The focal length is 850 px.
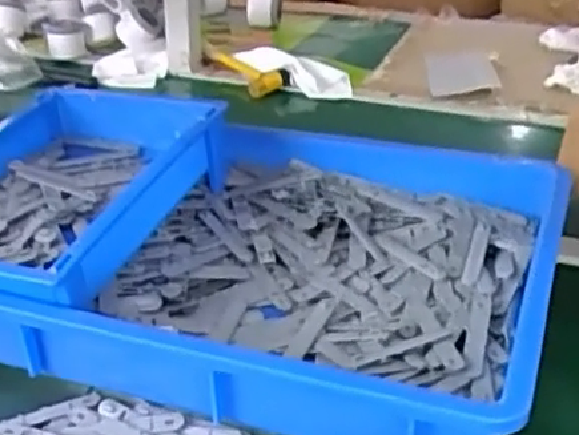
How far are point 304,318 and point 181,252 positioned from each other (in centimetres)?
14.7

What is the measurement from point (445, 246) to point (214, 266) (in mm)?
212

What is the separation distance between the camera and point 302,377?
55.8 centimetres

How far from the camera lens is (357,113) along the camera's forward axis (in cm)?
125.5

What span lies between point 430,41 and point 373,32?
0.353 ft

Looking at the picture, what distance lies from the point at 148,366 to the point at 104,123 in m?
0.36

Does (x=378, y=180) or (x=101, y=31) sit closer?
(x=378, y=180)

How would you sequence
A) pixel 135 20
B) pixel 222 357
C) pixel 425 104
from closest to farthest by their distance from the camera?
pixel 222 357
pixel 425 104
pixel 135 20

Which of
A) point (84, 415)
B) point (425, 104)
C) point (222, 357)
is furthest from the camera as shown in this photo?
point (425, 104)

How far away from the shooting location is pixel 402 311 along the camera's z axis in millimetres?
716

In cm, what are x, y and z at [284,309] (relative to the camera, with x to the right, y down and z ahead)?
(-0.5, 8.0, 73.8)

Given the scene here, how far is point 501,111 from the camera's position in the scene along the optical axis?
4.031 feet

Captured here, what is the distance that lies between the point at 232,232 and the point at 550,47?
82.8cm

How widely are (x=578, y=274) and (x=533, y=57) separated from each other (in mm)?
647

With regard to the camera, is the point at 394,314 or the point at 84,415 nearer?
the point at 84,415

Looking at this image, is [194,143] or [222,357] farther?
[194,143]

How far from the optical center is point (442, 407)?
1.737 ft

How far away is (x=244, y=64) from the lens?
133.3 cm

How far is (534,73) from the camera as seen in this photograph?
135.2 cm

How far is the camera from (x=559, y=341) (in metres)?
0.81

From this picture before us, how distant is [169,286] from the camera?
2.361 feet

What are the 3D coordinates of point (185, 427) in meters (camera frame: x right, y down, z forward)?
(-0.078, 0.158, 0.627)

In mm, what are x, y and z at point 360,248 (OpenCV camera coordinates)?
(66, 30, 814)
